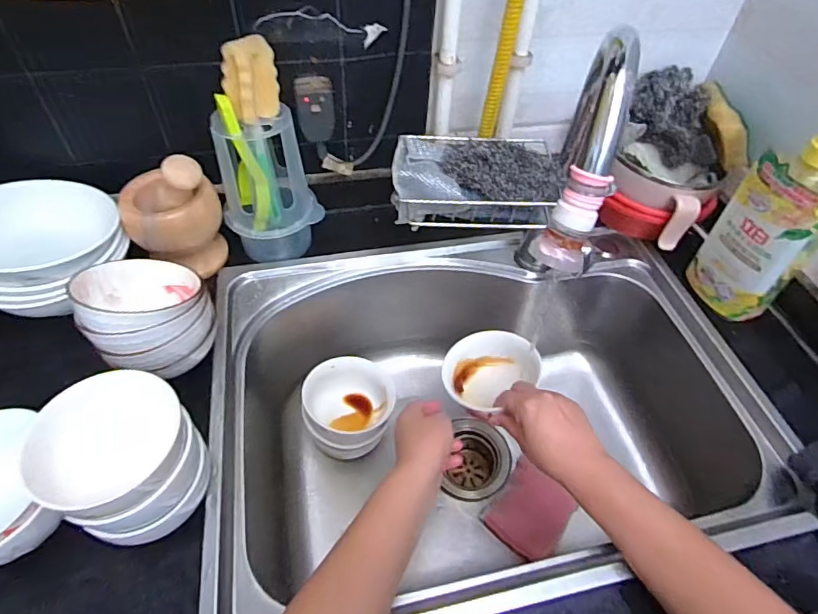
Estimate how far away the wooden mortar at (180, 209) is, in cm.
58.8
